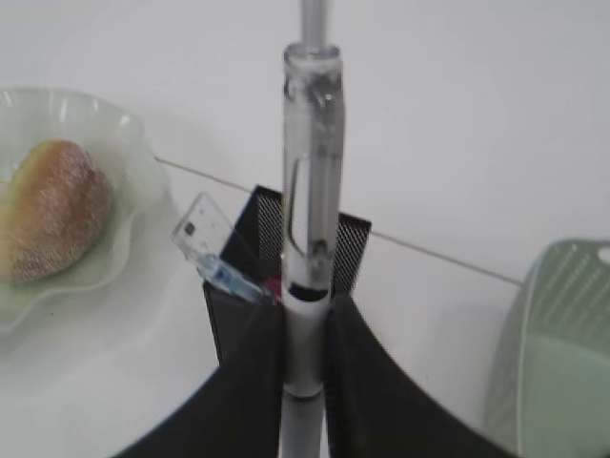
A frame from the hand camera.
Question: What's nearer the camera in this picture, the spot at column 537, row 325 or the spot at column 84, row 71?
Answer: spot at column 537, row 325

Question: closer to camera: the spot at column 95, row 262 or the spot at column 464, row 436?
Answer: spot at column 464, row 436

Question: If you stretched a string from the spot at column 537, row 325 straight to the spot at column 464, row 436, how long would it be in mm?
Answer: 311

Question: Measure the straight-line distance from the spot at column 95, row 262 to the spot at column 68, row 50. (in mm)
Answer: 289

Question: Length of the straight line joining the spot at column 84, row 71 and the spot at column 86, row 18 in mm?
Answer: 100

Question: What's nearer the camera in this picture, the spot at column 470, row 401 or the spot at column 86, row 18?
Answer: spot at column 470, row 401

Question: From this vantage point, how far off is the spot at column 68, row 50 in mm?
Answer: 519

